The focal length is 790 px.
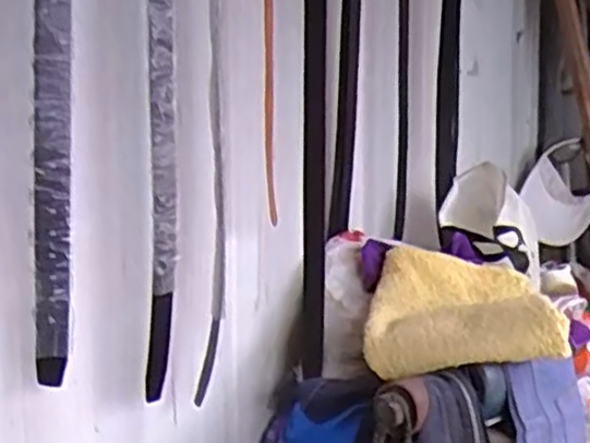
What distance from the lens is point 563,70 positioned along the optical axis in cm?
158.3

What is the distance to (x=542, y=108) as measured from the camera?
5.392 ft

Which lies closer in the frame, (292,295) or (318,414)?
(318,414)

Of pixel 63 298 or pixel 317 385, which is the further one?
pixel 317 385

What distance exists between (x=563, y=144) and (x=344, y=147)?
0.692m

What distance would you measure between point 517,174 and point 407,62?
1.989ft

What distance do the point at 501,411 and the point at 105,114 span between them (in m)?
0.562

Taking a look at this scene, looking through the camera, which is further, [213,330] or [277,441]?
[277,441]

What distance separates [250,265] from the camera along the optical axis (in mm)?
1040

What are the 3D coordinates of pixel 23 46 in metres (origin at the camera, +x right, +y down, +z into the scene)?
(-0.237, -0.153, 0.687)

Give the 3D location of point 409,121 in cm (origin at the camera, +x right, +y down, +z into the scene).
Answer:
(17.3, -15.1, 118.9)

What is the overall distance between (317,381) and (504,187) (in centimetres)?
45.6

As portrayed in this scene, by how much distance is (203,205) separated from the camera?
2.969 ft

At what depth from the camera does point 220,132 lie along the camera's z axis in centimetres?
91.9

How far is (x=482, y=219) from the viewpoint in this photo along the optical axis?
1.295m

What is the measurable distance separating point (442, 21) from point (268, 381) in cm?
59.8

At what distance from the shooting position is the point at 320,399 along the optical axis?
3.268 feet

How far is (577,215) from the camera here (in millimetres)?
1569

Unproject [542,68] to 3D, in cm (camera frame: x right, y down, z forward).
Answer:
(49.9, -30.9, 158.2)

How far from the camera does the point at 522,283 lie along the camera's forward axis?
108.7 cm

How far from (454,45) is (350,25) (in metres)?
0.254

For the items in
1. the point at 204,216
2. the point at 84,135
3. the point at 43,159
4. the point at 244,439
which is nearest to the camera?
the point at 43,159

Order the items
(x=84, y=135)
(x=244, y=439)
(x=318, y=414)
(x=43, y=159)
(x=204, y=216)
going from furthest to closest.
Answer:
(x=244, y=439) > (x=318, y=414) > (x=204, y=216) > (x=84, y=135) > (x=43, y=159)
